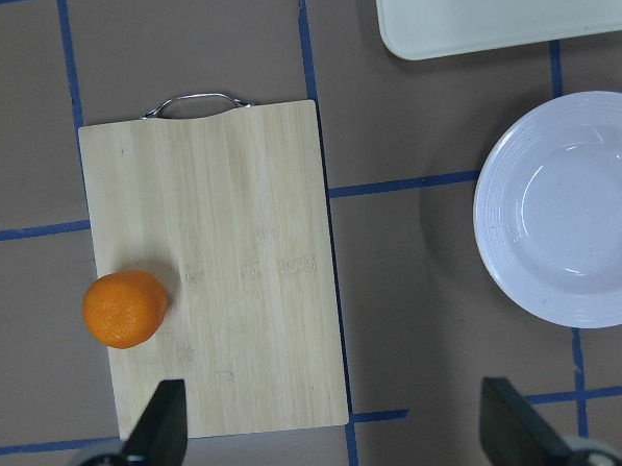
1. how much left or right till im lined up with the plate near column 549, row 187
Right: 241 mm.
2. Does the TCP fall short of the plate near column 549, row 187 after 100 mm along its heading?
Yes.
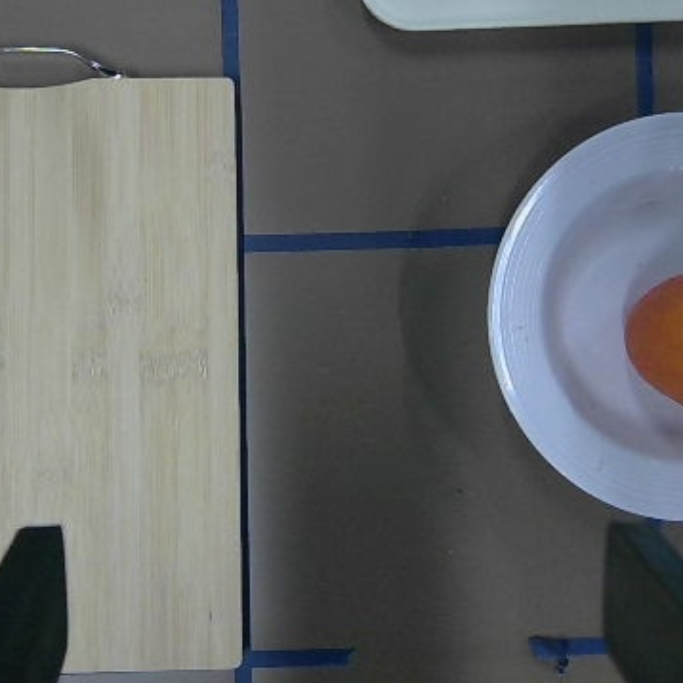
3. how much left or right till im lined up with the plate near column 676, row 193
Right: 221 mm.
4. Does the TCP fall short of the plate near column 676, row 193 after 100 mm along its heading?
Yes.
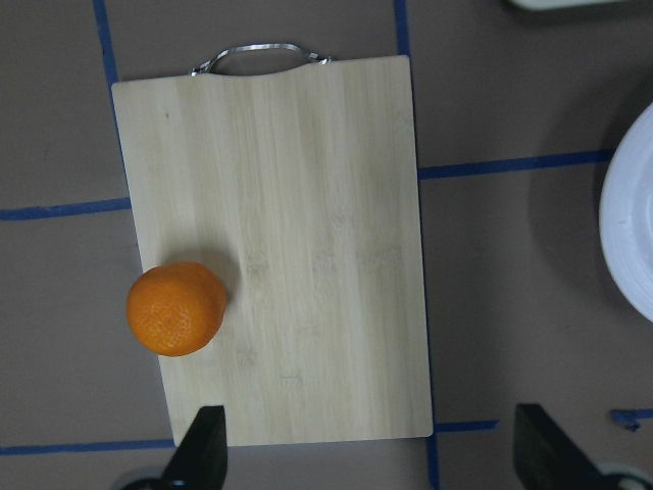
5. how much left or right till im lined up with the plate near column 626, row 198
Right: 217 mm.
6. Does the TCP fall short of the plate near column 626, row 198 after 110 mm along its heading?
Yes.
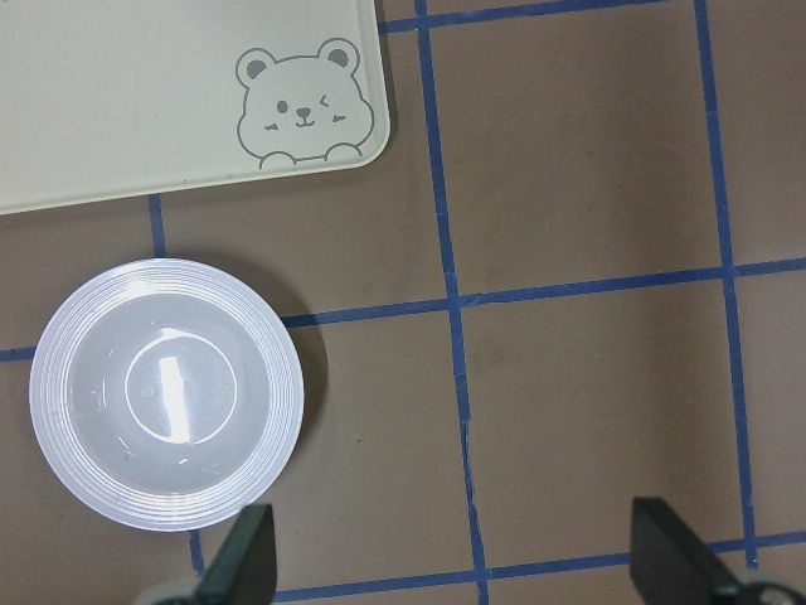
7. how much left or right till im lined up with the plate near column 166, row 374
Left: 216 mm.
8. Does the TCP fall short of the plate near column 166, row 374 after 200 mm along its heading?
Yes.
